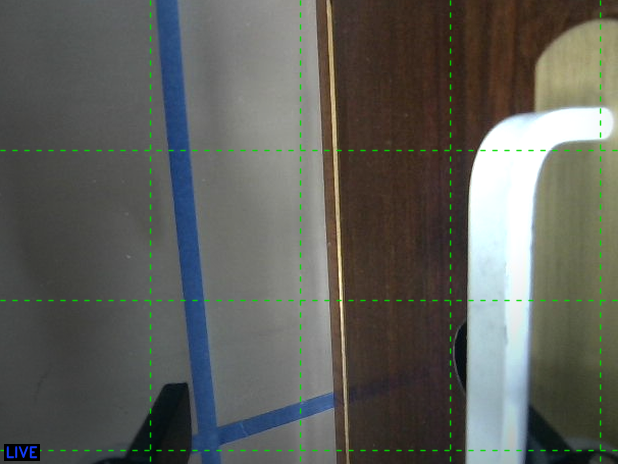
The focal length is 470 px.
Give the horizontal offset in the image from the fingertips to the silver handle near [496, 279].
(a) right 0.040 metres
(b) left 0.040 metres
a
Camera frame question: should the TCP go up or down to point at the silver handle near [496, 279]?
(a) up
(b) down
a
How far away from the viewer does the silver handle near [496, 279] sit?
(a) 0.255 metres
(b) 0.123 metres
b
